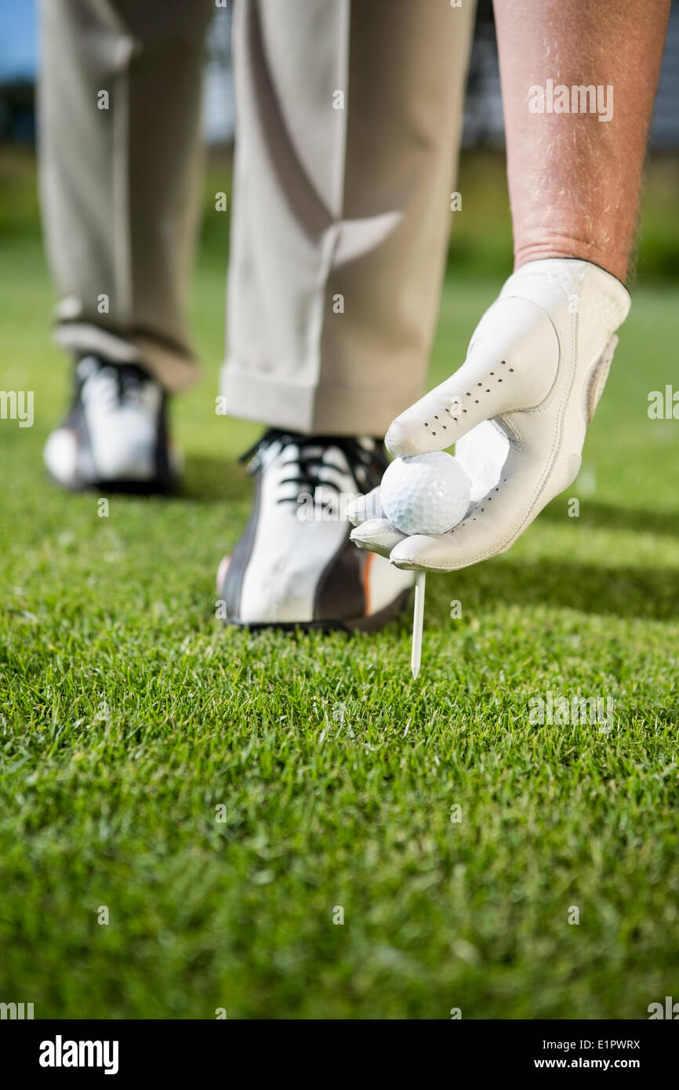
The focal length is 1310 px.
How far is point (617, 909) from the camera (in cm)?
52.6
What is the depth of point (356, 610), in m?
0.772
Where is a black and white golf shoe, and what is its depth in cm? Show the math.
Location: (309, 539)
Endpoints: (306, 626), (310, 437)
Size in pixels = √((310 − 306)² + (626 − 437)²) = 189 px
Real size ≈ 11.4 cm
Distance from the camera = focal length × real size ÷ size in pixels = 1310 × 11.4 ÷ 189 = 79.0 cm
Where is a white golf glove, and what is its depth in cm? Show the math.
Location: (508, 411)
Endpoints: (412, 566), (597, 267)
Size in pixels = √((597 − 412)² + (566 − 267)²) = 352 px
Real size ≈ 17.2 cm
Distance from the camera = focal length × real size ÷ size in pixels = 1310 × 17.2 ÷ 352 = 64.0 cm
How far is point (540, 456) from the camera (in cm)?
64.3
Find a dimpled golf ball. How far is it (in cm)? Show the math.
Location: (425, 492)
Endpoints: (382, 498), (469, 488)
Size in pixels = √((469 − 382)² + (498 − 488)²) = 88 px
Real size ≈ 4.3 cm
Distance from the camera = focal length × real size ÷ size in pixels = 1310 × 4.3 ÷ 88 = 64.0 cm
